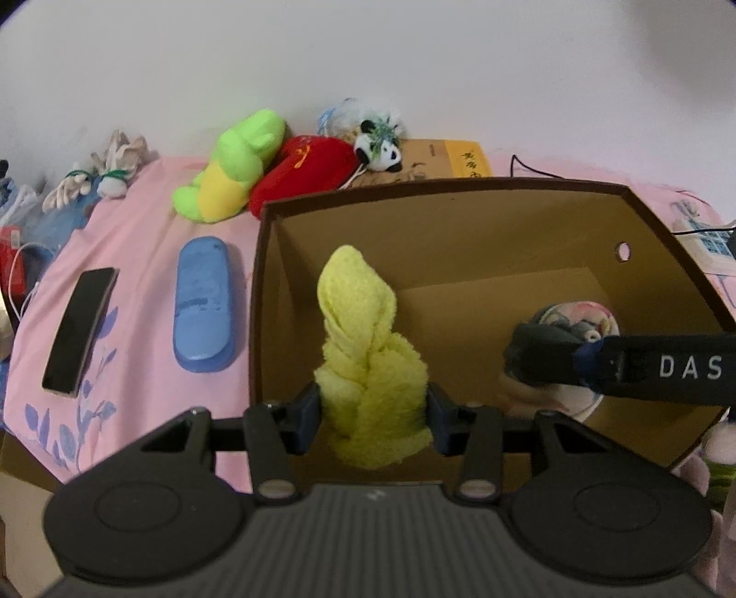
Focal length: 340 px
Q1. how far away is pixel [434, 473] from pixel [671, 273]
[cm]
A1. 25.2 centimetres

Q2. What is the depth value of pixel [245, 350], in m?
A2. 0.280 metres

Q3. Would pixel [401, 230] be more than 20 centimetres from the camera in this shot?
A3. yes

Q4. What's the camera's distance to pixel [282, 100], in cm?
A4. 40.6 centimetres

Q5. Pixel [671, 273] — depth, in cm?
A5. 21.1 centimetres

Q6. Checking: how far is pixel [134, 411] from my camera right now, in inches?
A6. 8.9 inches

